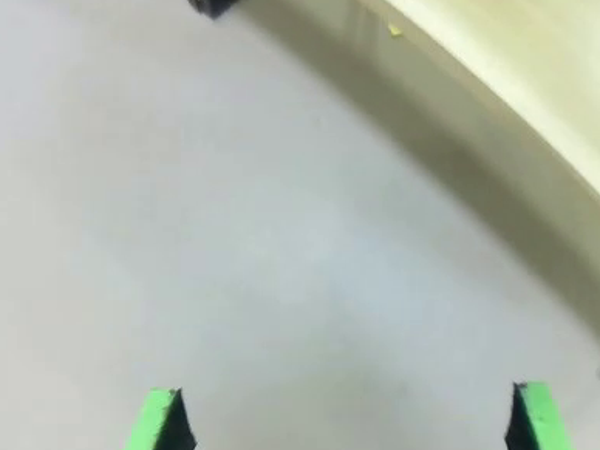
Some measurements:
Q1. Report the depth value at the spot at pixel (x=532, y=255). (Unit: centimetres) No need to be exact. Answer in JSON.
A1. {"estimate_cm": 37}

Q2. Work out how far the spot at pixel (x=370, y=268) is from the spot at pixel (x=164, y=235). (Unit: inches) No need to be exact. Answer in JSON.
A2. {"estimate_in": 6}

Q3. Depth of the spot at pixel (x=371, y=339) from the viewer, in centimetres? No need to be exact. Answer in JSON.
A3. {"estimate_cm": 36}

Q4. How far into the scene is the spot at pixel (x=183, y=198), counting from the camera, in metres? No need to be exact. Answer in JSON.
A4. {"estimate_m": 0.37}

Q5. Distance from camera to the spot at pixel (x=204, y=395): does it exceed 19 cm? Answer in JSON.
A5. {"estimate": true}

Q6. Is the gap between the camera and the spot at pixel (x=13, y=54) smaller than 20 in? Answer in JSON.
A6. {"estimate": true}

